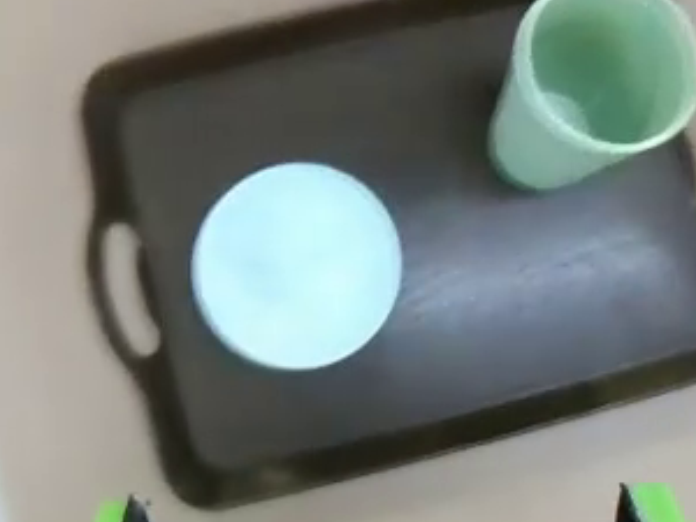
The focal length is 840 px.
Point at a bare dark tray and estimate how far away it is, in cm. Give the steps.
Pixel: (588, 295)
Edges: (363, 3), (473, 442)
Span in the image = sqrt((473 - 363)**2 + (442 - 3)**2) = 453 px
True span ~ 28.5 cm
Distance from the camera = focal length * true span / span in the image = 840 * 28.5 / 453 = 52.8 cm
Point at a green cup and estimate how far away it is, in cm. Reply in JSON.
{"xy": [604, 87], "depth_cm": 47.9}
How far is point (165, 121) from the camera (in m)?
0.519
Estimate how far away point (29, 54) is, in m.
0.518
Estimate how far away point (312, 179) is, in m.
0.468
